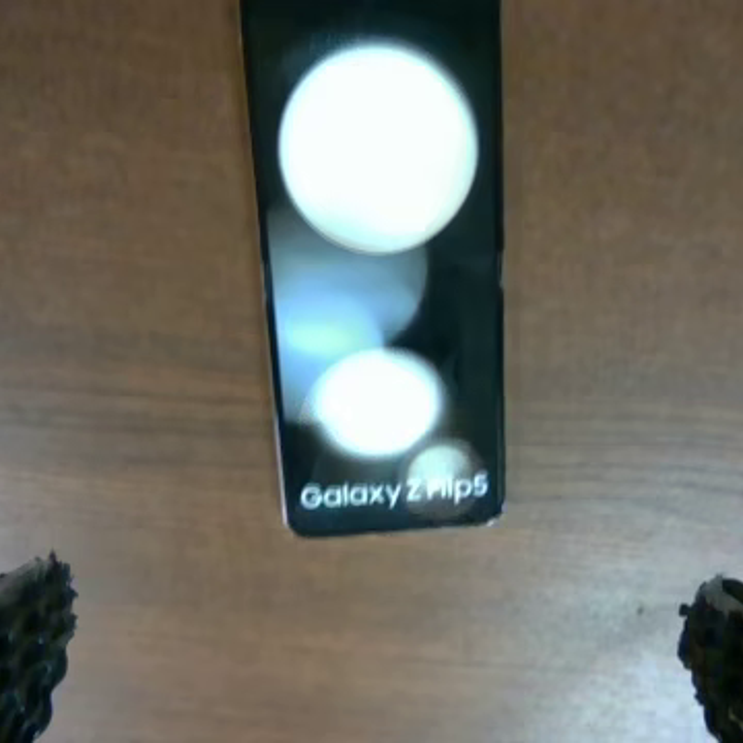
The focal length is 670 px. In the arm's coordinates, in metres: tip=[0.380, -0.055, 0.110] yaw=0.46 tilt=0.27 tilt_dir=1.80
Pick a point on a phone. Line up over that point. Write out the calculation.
Phone: at (376, 71)
Going straight down, the gripper lands at: (366, 410)
Gap right in the picture ≈ 0.002 m
Gap up in the picture ≈ 0.097 m
Picture right, in the arm's axes = (cos(yaw), sin(yaw)) = (cos(0.46), sin(0.46)) = (0.896, 0.444)
Picture up, in the arm's axes = (-sin(yaw), cos(yaw)) = (-0.444, 0.896)
Move = gap right · picture right + gap up · picture up = 0.002 · (0.896, 0.444) + 0.097 · (-0.444, 0.896) = (-0.041, 0.088) m
Goal = tip + move = (0.380, -0.055) + (-0.041, 0.088) = (0.339, 0.033) m
Length of the move = √((-0.041)² + 0.088²) = 0.097 m
Already lined up (within 0.02 m)? 0.097 ≥ 0.02, so no
